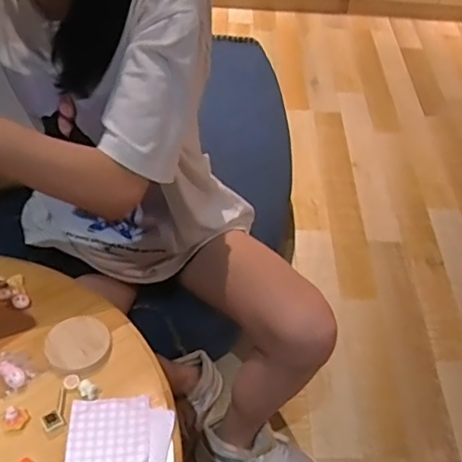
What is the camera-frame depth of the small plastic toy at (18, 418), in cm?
55.1
